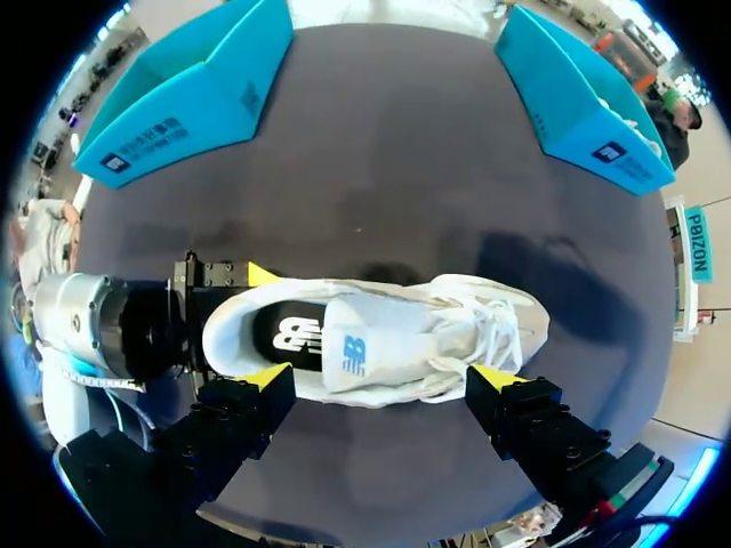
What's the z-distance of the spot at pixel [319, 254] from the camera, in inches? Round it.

~9 in.

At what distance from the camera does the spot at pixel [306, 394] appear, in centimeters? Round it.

~15 cm.

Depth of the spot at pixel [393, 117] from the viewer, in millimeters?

~251 mm.

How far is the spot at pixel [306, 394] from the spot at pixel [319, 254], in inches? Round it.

~5 in.

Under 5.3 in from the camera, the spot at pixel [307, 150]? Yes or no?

No.

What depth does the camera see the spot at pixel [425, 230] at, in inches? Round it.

~10 in.

